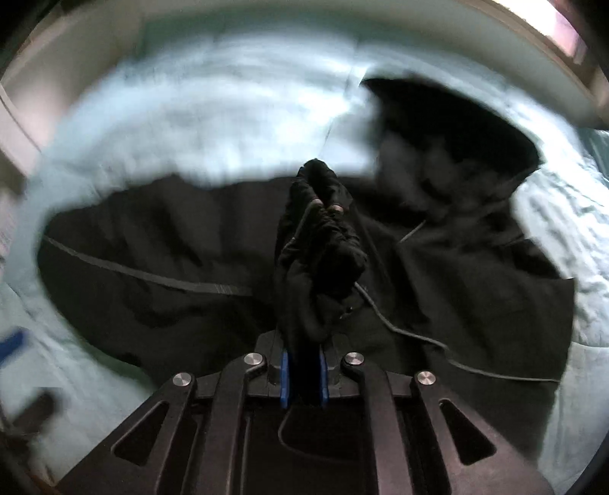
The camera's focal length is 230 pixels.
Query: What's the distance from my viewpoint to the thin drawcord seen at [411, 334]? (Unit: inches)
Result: Looks like 6.4 inches.
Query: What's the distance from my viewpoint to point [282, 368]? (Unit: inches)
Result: Looks like 2.8 inches.
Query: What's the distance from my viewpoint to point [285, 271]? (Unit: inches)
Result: Looks like 3.9 inches.
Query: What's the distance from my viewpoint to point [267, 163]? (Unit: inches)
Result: Looks like 9.7 inches.
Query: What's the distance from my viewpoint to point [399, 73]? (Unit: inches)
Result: Looks like 12.1 inches.
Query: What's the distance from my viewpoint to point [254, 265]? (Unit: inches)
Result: Looks like 7.0 inches.
